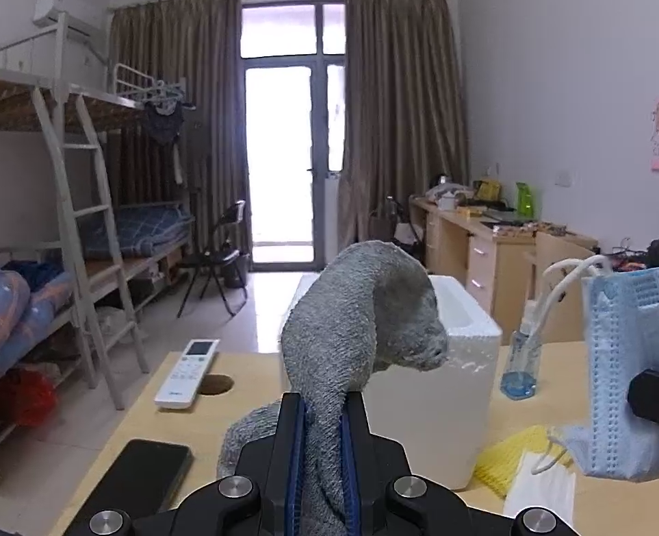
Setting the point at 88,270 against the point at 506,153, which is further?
the point at 506,153

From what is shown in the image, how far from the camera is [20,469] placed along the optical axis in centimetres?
115.8

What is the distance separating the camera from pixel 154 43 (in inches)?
132.99

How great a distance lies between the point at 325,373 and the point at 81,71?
13.432 ft

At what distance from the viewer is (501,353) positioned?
2.092ft

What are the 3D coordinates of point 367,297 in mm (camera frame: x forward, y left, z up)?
(133, -12, -9)

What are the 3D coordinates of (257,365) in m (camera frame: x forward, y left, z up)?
(0.606, 0.106, -0.144)

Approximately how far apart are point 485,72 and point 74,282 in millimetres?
3237

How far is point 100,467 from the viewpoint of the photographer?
357 mm

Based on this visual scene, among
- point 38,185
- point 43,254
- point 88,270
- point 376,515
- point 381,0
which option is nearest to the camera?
point 376,515

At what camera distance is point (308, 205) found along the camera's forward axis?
3979mm

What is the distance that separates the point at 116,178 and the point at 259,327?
88.58 inches

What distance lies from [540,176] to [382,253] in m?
2.581

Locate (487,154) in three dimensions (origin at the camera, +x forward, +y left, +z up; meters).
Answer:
(3.173, -1.278, 0.929)

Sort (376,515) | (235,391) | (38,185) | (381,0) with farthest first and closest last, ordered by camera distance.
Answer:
1. (381,0)
2. (38,185)
3. (235,391)
4. (376,515)

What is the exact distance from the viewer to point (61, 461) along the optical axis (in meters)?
1.262

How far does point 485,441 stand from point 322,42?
12.965ft

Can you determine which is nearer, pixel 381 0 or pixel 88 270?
pixel 88 270

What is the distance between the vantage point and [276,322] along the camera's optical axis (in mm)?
2762

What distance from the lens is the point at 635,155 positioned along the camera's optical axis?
1400 mm

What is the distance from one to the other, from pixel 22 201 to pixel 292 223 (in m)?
2.437

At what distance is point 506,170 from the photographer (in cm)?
283.4

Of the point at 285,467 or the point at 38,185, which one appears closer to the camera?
the point at 285,467
